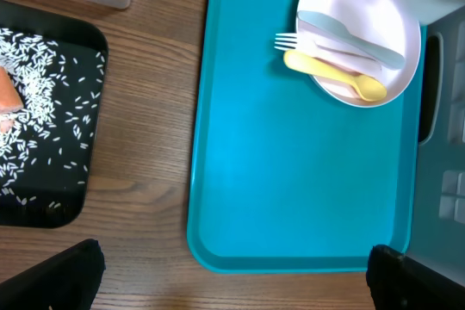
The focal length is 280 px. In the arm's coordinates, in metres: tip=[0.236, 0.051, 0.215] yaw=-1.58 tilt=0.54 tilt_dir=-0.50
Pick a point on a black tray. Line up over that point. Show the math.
Black tray: pixel (48, 182)
Going straight down, the gripper lands at: (180, 187)
Error right in the picture ≈ -0.129 m
Error up in the picture ≈ 0.007 m
Picture right, in the arm's axes = (cos(yaw), sin(yaw)) = (cos(-1.58), sin(-1.58)) = (-0.009, -1.000)
Picture up, in the arm's axes = (-sin(yaw), cos(yaw)) = (1.000, -0.009)
Move = error right · picture right + error up · picture up = -0.129 · (-0.009, -1.000) + 0.007 · (1.000, -0.009) = (0.008, 0.129) m
Goal = tip + move = (0.236, 0.051) + (0.008, 0.129) = (0.244, 0.180) m
Distance to move = √(0.008² + 0.129²) = 0.129 m
Lined up before the move (within 0.02 m)? 0.129 ≥ 0.02, so no
